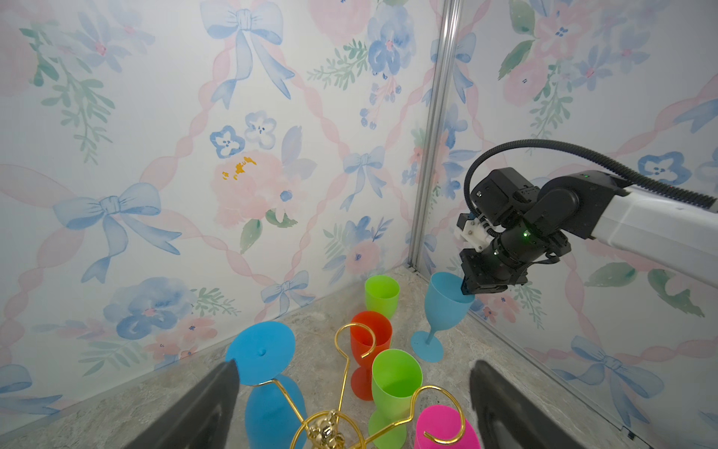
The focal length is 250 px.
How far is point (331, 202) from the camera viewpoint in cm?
70.3

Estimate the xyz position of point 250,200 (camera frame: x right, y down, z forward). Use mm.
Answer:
(-240, -62, 582)

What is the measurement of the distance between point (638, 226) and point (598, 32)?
0.427m

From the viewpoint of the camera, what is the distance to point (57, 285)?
0.447 meters

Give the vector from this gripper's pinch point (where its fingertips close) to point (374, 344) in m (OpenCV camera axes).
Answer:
(0.037, 0.148, 0.365)

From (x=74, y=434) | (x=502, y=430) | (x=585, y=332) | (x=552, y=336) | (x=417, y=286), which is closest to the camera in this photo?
(x=502, y=430)

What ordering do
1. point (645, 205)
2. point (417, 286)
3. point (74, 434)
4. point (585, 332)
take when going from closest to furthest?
point (645, 205)
point (74, 434)
point (585, 332)
point (417, 286)

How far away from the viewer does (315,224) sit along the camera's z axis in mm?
702

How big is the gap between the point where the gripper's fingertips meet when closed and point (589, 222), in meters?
0.320

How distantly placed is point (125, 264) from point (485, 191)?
2.192 ft

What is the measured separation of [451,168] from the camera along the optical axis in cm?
77.6

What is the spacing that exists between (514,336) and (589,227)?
1.843 feet

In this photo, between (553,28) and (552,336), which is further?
(552,336)

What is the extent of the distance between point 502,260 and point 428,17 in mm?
624

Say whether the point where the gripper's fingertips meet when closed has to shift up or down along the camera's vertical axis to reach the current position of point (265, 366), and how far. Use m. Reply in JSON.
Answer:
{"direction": "down", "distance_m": 0.086}

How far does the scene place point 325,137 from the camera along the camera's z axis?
0.624m

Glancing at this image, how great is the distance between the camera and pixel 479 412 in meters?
0.087

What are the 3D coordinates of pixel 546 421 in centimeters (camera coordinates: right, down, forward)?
(5.0, 4.7, 6.5)

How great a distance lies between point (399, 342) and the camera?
65.6cm

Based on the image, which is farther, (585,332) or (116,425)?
(585,332)

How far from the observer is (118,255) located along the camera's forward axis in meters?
0.481

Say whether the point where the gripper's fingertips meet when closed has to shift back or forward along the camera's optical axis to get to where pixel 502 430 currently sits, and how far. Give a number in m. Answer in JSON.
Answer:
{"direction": "back", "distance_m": 0.019}

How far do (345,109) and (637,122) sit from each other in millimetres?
560

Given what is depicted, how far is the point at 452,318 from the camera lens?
0.484 metres

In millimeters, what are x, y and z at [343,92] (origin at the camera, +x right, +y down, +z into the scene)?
(-26, -309, 609)

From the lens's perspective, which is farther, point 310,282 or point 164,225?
point 310,282

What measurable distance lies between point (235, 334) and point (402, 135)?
27.88 inches
